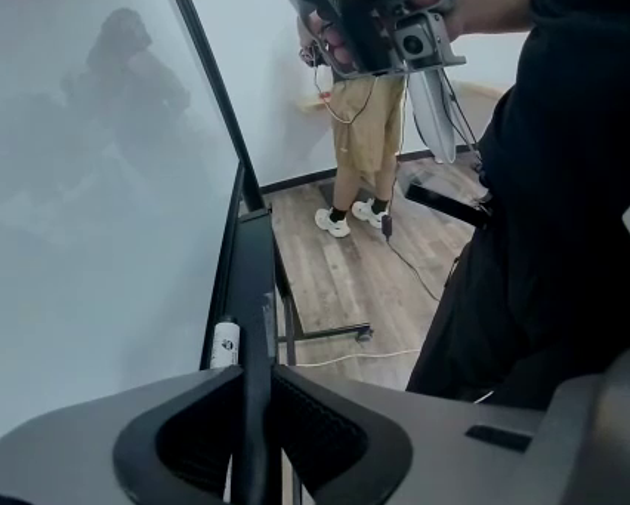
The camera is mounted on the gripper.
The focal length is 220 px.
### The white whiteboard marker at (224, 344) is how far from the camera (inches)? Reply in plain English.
Relative to the camera, the white whiteboard marker at (224, 344) sits at a depth of 5.1 inches.

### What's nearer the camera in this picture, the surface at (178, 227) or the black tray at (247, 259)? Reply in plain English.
Comparing how far the surface at (178, 227) and the black tray at (247, 259) are from the camera, the nearer is the surface at (178, 227).

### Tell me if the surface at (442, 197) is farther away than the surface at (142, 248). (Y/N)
Y.

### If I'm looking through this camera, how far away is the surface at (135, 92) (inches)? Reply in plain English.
In camera coordinates, the surface at (135, 92) has a depth of 3.7 inches.

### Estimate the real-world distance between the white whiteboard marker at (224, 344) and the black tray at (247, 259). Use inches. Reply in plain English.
Measured in 3D, the distance from the white whiteboard marker at (224, 344) to the black tray at (247, 259) is 3.3 inches.

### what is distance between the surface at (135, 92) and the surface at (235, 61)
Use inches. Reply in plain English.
The 3D distance between the surface at (135, 92) and the surface at (235, 61) comes to 65.0 inches.

